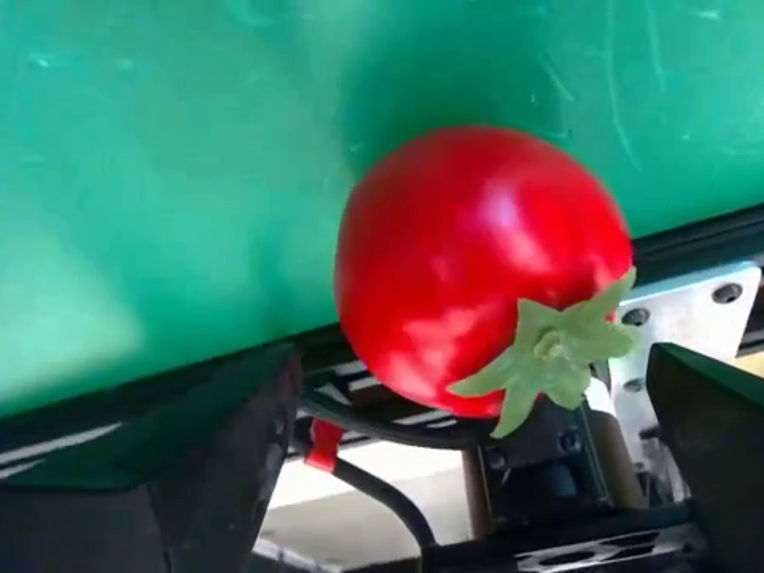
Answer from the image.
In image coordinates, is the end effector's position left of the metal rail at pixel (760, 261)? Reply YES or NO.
YES
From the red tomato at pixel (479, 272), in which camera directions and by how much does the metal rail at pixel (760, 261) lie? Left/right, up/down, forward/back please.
right 4.2 in; up 0.2 in; forward 3.3 in
